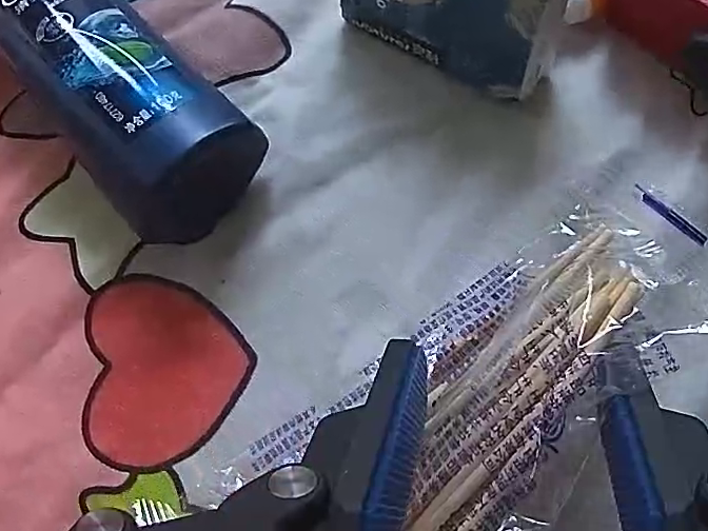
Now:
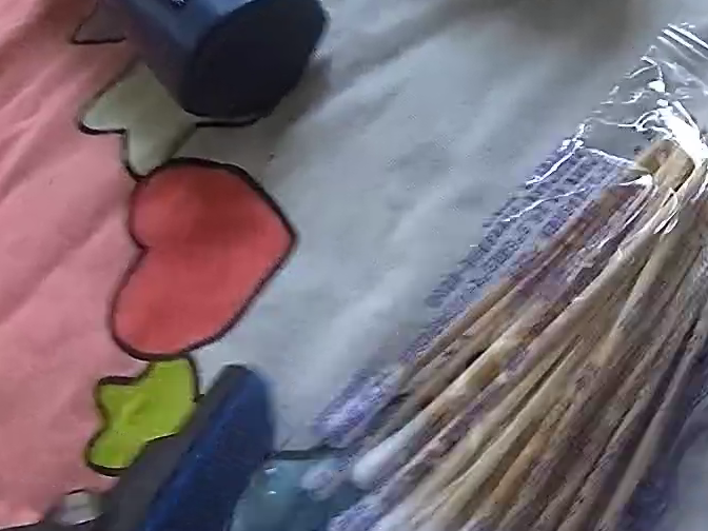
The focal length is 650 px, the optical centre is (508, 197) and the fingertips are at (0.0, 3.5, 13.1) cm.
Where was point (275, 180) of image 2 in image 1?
[229, 304]
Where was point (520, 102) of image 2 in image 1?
[447, 241]
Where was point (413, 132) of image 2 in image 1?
[355, 268]
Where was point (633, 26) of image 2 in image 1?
[543, 162]
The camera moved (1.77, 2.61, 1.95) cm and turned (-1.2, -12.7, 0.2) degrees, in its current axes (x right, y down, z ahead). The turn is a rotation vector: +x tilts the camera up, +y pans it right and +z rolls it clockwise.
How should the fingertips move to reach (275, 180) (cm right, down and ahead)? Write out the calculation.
Match in image 1: (229, 304)
Lens distortion: too large to triangulate
Depth by eye ≈ 13.6 cm
Right of the camera ≈ -5.1 cm
Down from the camera ≈ -0.4 cm
From the fingertips = (right, down, depth) - fingertips = (-5.1, -0.4, 13.6) - (0.0, 3.5, 13.1) = (-5.1, -3.9, 0.5) cm
Would closing now pinch that exact spot? no
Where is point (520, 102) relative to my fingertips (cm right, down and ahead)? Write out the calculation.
Match in image 1: (447, 241)
Lens distortion: small
With the camera's turn undone = (447, 241) rotated by (1.2, 12.7, -0.2) degrees = (592, 227)
Parallax in y = 227 - 102 = 125 px
Pixels from centre = 227 - 197 = 30 px
Depth = (focal length · move down - pixels from centre · move ahead) / parallax = (650 · 2.61 - 30 · 1.95) / 125 = (1696.5 - 58.5) / 125 = 1638 / 125 = 13.1 cm
Right of the camera = (x - centre x) · depth / focal length = (520 - 508) · 13.1 / 650 = 0.2 cm
Down from the camera = (y - centre y) · depth / focal length = (102 - 197) · 13.1 / 650 = -1.9 cm
From the fingertips = (right, down, depth) - fingertips = (0.2, -1.9, 13.1) - (0.0, 3.5, 13.1) = (0.2, -5.4, 0.0) cm
Would closing now pinch that exact spot? no
